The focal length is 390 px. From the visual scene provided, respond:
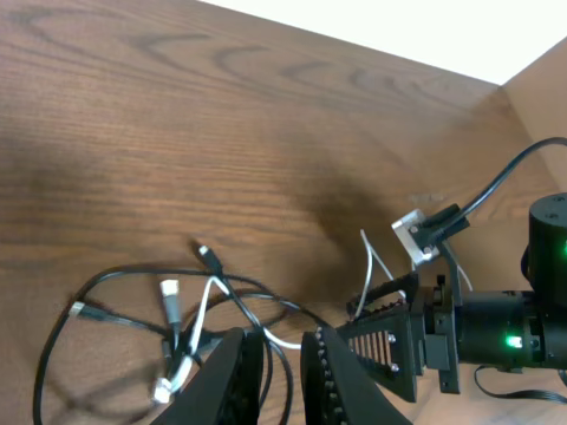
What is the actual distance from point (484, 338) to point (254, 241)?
8.63 inches

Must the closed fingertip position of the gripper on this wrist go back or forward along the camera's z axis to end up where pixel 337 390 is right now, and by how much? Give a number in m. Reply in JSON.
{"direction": "back", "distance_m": 0.027}

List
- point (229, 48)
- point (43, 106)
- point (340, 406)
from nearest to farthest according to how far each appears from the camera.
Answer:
1. point (340, 406)
2. point (43, 106)
3. point (229, 48)

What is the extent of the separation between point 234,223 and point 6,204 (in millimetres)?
191

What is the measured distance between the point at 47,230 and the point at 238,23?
381 millimetres

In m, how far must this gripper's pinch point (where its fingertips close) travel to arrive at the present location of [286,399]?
0.276

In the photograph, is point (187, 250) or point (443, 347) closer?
point (443, 347)

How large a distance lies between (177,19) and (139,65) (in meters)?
0.103

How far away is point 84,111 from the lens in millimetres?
359

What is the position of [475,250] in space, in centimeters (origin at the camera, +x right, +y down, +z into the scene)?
(29.4, 5.9, 58.5)

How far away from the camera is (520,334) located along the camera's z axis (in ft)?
0.881

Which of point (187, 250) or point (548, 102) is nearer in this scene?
point (187, 250)

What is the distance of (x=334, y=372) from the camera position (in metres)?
0.072

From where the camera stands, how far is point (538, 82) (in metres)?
0.894

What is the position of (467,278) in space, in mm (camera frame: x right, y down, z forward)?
(261, 93, 543)

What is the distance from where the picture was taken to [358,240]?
468 millimetres

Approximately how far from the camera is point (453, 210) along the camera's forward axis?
302 mm

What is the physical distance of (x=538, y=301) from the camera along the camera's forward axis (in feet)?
0.887

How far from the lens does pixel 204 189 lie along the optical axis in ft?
1.277

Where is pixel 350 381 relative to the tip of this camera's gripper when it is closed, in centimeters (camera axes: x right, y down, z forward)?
(1.3, -0.4, -2.8)

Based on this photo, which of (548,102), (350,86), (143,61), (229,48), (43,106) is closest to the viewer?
(43,106)

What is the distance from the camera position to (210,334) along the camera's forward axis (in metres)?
0.328

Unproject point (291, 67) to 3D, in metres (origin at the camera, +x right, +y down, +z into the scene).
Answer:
(0.011, -0.207, 0.549)

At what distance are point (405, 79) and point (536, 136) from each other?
1.397 feet

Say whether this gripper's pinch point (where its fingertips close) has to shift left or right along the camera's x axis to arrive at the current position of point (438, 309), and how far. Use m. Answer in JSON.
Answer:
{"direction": "right", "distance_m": 0.113}

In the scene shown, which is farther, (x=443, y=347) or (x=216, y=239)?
(x=216, y=239)

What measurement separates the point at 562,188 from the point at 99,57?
0.951 m
